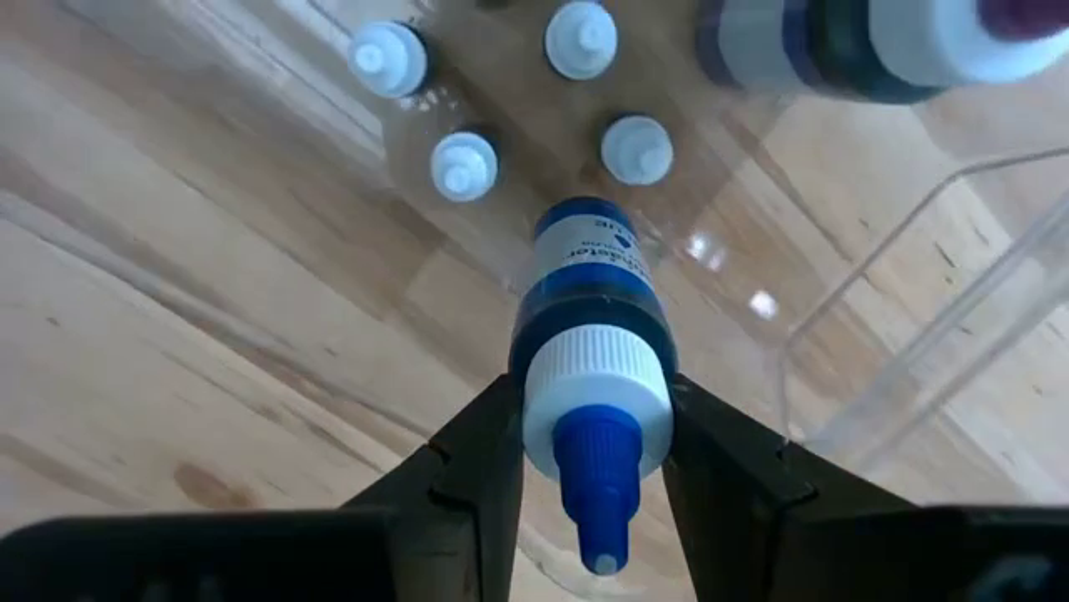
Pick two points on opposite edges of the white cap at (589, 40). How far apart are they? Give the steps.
True size ≈ 1.8 cm
Opposite edges: (545, 40), (617, 40)
Apparent size = 617 − 545 = 72 px
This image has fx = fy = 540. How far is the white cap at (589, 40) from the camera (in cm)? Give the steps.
Distance = focal length × true size / apparent size = 540 × 1.8 / 72 = 13.5 cm
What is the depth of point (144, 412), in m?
0.211
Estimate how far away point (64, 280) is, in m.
0.189
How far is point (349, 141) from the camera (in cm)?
17.6
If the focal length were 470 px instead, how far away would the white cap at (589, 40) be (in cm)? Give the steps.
Distance = focal length × true size / apparent size = 470 × 1.8 / 72 = 11.8 cm
